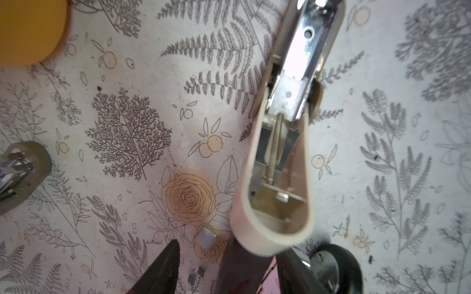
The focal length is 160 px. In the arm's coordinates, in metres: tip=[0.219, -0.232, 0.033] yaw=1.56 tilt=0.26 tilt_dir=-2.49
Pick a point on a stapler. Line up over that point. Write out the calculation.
Stapler: pixel (303, 58)
Going straight down, the gripper lands at: (233, 217)
Offset right in the picture ≈ 0.034 m
Offset up in the picture ≈ 0.094 m
Picture right, in the arm's axes = (cos(yaw), sin(yaw)) = (cos(1.56), sin(1.56)) = (0.011, 1.000)
Picture up, in the arm's axes = (-sin(yaw), cos(yaw)) = (-1.000, 0.011)
Move = offset right × picture right + offset up × picture up = 0.034 × (0.011, 1.000) + 0.094 × (-1.000, 0.011) = (-0.094, 0.035) m
Target = tip + move = (0.219, -0.232) + (-0.094, 0.035) = (0.125, -0.197) m
Distance to move = √((-0.094)² + 0.035²) = 0.100 m
Lined up already (within 0.02 m)? 0.100 ≥ 0.02, so no
